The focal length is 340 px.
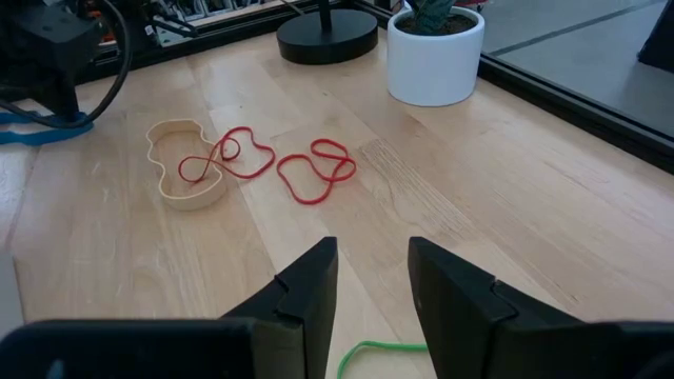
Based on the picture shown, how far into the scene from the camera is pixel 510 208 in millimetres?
254

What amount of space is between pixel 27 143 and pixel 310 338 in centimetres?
49.3

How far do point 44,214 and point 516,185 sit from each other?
0.409 meters

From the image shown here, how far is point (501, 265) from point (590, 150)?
0.511ft

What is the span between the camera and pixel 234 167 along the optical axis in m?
0.323

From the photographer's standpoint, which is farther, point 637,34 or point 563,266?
point 637,34

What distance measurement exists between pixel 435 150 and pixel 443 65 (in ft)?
0.292

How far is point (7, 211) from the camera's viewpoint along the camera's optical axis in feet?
1.026

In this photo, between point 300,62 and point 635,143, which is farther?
point 300,62

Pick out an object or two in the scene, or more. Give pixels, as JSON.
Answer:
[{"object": "green band", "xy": [384, 353]}]

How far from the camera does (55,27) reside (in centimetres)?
32.1

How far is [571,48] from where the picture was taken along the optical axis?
2.228 m

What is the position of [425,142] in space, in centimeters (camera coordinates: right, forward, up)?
(8.2, 32.2, 4.7)

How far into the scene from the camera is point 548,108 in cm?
33.6

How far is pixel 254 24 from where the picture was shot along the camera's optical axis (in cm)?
57.0

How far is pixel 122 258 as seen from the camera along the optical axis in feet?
0.847

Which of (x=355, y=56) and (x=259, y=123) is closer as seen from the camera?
(x=259, y=123)

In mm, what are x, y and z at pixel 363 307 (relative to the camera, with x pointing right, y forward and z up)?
(16, 211, -72)
